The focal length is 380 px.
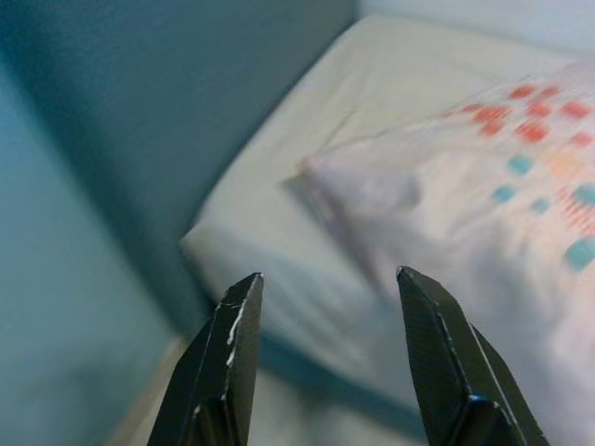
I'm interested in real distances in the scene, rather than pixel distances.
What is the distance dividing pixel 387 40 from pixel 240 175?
21.70 inches

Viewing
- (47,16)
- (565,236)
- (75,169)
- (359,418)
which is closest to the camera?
(47,16)

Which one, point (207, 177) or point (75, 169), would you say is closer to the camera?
point (75, 169)

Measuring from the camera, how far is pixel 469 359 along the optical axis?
0.075 m

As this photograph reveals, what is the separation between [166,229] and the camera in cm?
46.6

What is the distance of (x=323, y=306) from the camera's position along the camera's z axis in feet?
1.567

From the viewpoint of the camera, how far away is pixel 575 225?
34.6 centimetres

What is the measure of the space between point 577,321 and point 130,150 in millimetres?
440

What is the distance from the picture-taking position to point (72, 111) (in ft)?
1.092

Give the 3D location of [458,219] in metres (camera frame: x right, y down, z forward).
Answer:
(0.157, -0.004, 0.375)

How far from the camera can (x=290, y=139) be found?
60.0 centimetres

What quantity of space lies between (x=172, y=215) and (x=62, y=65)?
0.196 metres

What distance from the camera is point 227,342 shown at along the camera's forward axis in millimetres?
80

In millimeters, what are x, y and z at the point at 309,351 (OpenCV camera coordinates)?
(12, 192, 563)

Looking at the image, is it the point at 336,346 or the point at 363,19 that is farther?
the point at 363,19

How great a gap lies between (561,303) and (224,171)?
40.9 cm

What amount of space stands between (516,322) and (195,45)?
1.358ft

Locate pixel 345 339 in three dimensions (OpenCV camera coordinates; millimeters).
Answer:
(58, 153, 494)

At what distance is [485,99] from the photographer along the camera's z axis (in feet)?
1.676

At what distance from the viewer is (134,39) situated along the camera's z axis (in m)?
0.314

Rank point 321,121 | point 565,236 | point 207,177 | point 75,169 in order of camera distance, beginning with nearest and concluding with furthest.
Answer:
1. point 565,236
2. point 75,169
3. point 207,177
4. point 321,121

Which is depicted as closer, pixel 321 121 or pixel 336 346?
pixel 336 346

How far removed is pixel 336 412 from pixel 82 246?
0.616 m
